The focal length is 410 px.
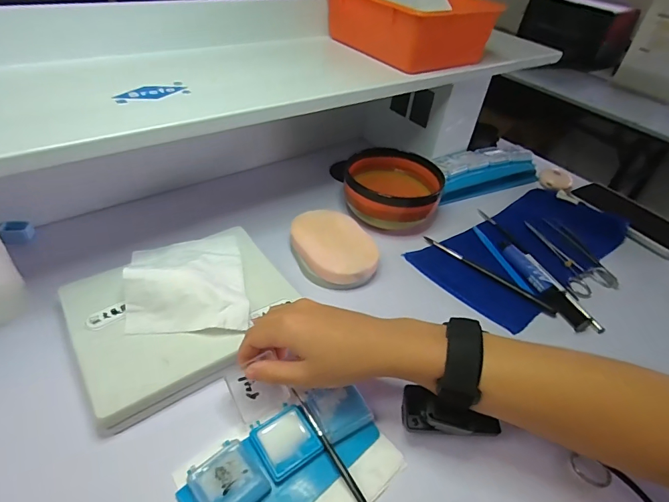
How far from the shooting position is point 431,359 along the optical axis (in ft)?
0.879

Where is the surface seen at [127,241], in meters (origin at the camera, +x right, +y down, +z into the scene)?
(-0.308, -0.014, 0.603)

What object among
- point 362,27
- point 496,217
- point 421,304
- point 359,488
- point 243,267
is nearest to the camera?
point 359,488

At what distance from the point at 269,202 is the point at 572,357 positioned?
523mm

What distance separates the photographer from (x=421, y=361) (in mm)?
269

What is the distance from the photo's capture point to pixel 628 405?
0.822ft

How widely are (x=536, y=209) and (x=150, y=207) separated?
22.34 inches

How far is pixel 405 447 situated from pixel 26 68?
2.544 feet

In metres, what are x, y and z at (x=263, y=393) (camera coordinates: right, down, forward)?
(-0.056, 0.112, 0.319)

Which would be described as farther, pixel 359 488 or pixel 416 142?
pixel 416 142

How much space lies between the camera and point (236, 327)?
34.2 centimetres

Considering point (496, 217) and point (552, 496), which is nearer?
point (552, 496)

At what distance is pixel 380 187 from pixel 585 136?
3.749ft

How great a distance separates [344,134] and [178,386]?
0.477 metres

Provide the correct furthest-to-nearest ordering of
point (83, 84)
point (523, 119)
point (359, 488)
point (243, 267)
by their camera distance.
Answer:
point (523, 119) > point (83, 84) > point (243, 267) > point (359, 488)

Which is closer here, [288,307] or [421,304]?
[288,307]

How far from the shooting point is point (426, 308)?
0.442m

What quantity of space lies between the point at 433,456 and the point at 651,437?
0.141m

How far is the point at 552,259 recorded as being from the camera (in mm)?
495

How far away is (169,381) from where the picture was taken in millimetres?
306

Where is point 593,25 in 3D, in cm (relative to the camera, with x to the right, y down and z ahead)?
(94.8, -82.5, 148.5)

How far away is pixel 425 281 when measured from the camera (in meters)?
0.456

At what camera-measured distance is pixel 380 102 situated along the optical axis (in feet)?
2.096
